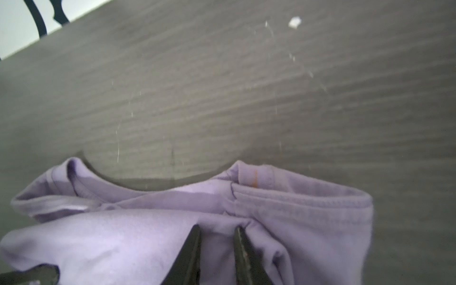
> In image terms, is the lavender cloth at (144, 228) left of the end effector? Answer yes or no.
Yes
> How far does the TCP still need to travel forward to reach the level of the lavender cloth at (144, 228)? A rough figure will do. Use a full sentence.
In the gripper's forward direction, the gap from the tips to the lavender cloth at (144, 228) measures 1 cm.
